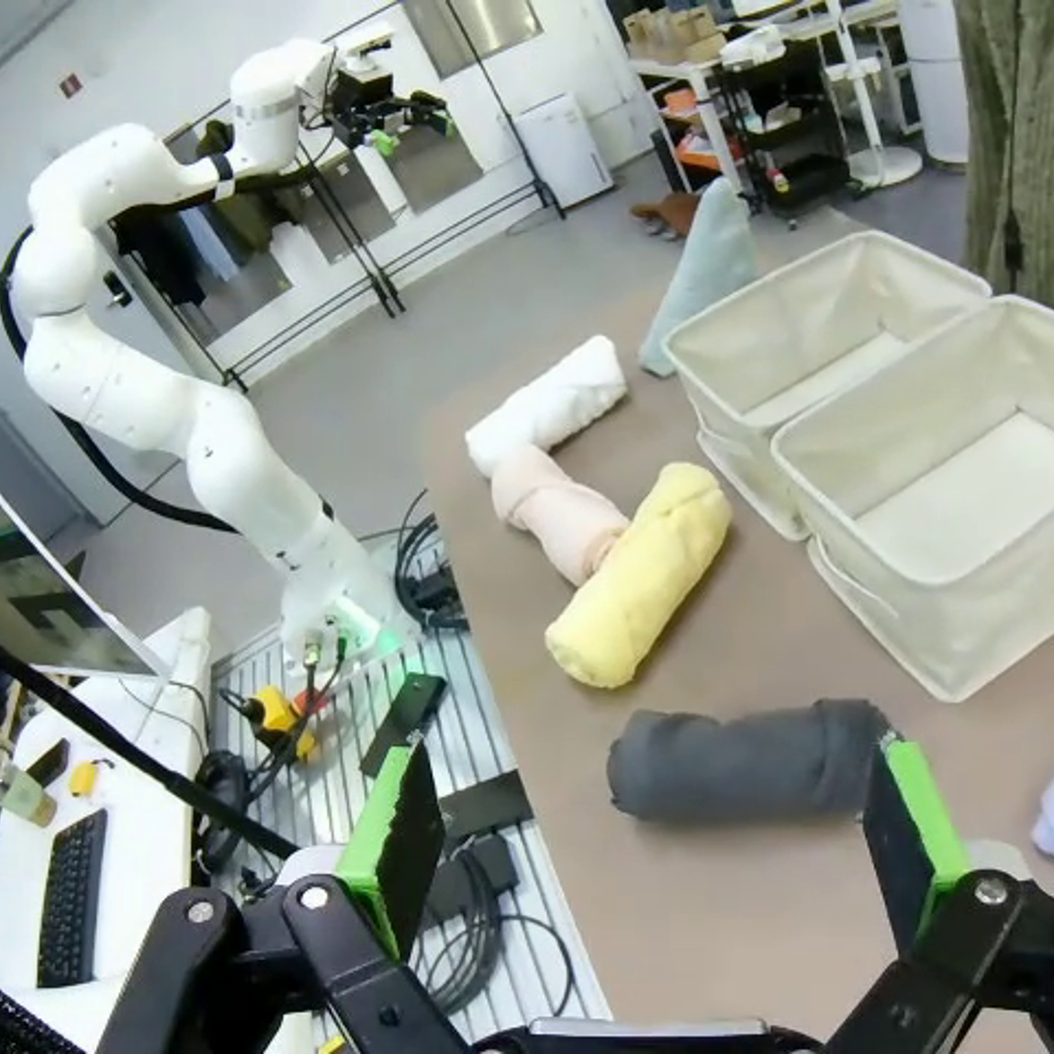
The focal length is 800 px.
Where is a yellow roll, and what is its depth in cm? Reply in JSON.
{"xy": [626, 602], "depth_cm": 67.2}
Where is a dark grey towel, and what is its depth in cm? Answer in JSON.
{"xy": [782, 763], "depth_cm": 51.2}
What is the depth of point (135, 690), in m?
1.119
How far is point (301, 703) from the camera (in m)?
1.003
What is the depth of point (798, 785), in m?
0.507
